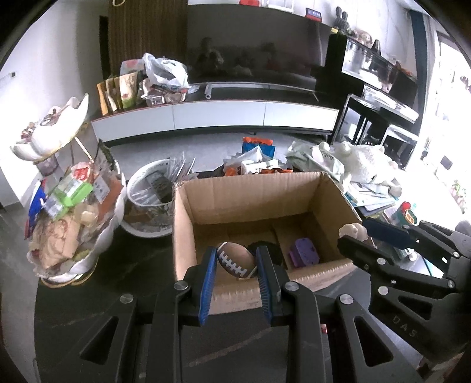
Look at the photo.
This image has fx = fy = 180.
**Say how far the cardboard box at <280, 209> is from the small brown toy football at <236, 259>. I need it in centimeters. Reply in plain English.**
distance from the cardboard box at <280, 209> to the small brown toy football at <236, 259> is roughly 18.4cm

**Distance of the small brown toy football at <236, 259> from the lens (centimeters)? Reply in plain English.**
The estimated depth of the small brown toy football at <236, 259> from the camera is 10.8cm.

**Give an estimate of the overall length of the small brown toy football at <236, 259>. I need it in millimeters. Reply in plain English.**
Lengthwise, the small brown toy football at <236, 259> comes in at around 29mm.

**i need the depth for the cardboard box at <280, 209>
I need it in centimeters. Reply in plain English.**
Measured from the camera, the cardboard box at <280, 209> is 27.7cm away.

